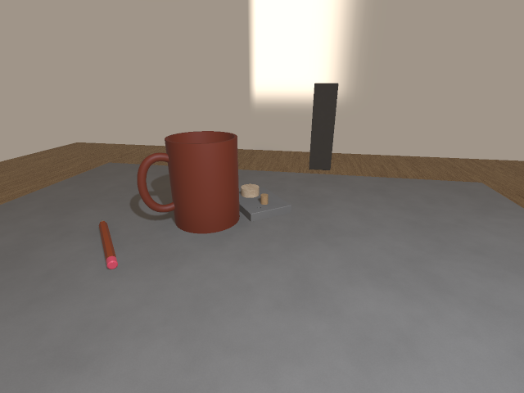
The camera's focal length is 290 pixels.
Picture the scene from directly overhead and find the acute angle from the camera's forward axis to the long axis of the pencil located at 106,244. ~32°
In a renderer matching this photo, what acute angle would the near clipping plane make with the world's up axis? ~22°
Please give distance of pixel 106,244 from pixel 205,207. ~11 centimeters
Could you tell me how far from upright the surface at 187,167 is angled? ~0°
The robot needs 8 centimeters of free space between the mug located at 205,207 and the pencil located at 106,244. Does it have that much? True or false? false
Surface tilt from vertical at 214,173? ~0°
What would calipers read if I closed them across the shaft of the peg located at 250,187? ~3 centimeters
